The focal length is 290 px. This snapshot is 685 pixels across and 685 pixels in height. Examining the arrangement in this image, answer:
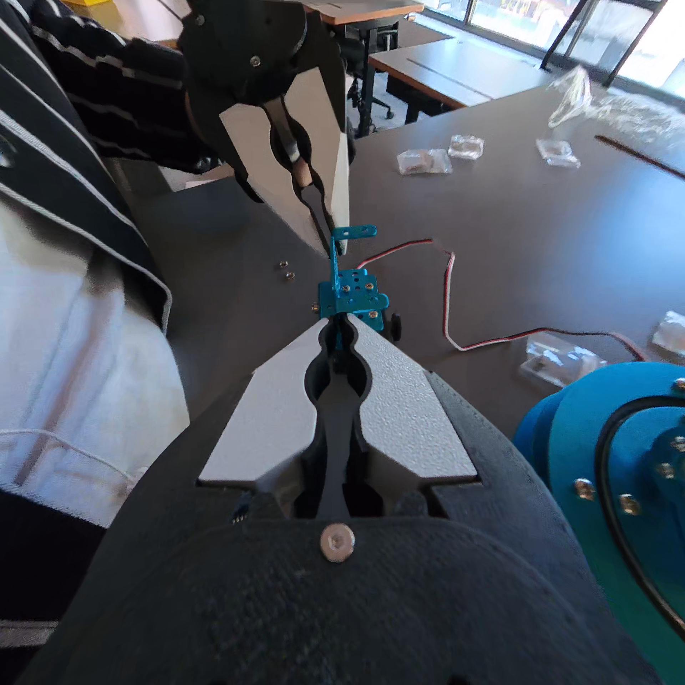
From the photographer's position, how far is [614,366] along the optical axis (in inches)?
4.90

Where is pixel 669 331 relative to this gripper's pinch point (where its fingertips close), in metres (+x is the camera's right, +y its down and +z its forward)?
(0.257, 0.005, 0.071)

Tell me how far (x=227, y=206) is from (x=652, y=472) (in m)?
0.35

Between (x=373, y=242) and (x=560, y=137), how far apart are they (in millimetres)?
346

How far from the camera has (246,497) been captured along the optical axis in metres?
0.06

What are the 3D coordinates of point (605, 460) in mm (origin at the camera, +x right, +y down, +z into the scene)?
(96, 43, 105)

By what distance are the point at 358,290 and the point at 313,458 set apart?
0.380ft

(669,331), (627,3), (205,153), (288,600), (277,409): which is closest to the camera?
(288,600)

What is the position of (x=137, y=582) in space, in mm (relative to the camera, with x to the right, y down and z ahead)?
(-32, 38, 45)

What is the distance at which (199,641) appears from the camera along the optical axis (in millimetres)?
40

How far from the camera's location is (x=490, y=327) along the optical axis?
22.6 cm

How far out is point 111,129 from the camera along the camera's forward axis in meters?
0.26

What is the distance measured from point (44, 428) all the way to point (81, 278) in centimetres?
7.5

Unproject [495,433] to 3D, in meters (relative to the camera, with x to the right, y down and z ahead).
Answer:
(0.040, 0.024, 0.075)

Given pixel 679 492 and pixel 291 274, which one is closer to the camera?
pixel 679 492

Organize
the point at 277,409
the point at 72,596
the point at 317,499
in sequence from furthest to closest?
the point at 317,499, the point at 72,596, the point at 277,409

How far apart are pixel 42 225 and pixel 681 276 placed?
46.5cm

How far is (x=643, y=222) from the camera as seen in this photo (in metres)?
0.30

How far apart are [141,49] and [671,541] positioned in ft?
1.41

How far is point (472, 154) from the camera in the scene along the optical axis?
1.158 feet

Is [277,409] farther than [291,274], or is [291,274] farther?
[291,274]

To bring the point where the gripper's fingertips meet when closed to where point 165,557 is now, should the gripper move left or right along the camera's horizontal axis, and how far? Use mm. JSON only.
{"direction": "left", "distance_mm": 30}

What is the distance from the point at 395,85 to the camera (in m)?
1.65

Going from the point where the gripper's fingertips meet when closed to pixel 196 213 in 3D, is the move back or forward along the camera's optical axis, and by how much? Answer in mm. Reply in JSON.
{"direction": "forward", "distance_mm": 134}

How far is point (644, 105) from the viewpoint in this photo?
0.41 meters

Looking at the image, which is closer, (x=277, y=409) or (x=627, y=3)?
(x=277, y=409)

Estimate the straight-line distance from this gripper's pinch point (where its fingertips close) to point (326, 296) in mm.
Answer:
25
